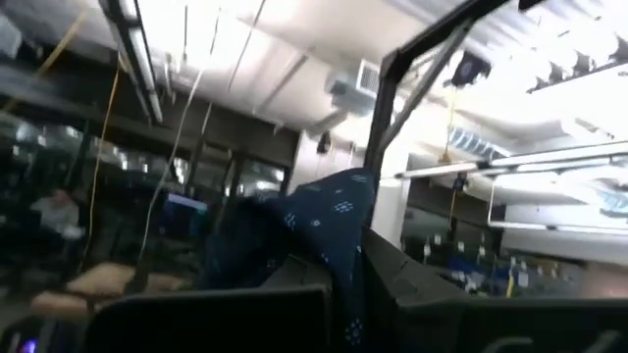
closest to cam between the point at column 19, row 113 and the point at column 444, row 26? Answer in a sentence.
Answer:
The point at column 444, row 26 is closer to the camera.
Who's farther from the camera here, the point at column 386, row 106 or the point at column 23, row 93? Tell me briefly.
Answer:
Farther: the point at column 23, row 93
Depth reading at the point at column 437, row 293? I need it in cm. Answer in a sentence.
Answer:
The point at column 437, row 293 sits about 5.9 cm away.
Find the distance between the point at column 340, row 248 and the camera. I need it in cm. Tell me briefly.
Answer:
Somewhere near 7.4 cm.
